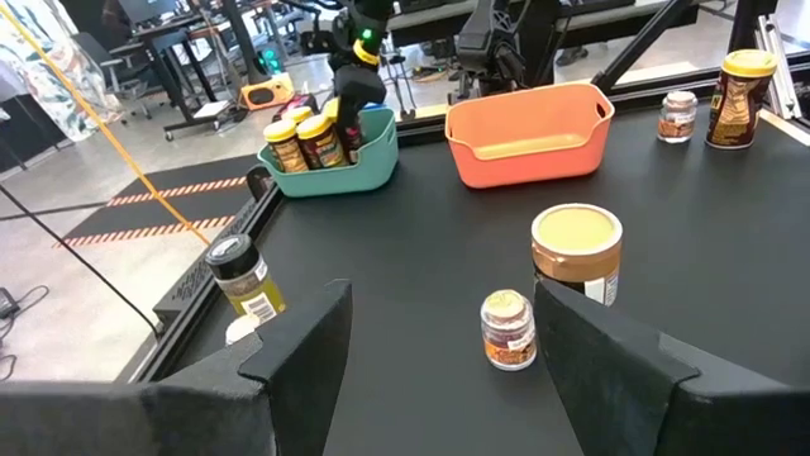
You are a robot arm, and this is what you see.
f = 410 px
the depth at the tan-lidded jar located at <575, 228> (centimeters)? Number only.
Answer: 28.6
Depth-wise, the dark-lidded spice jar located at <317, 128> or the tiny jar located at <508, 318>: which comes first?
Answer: tiny jar
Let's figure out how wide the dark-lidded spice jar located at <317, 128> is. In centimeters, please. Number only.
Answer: 5.1
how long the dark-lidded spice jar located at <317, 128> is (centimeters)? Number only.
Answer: 7.7
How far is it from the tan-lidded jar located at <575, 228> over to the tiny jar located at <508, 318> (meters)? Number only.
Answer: 0.081
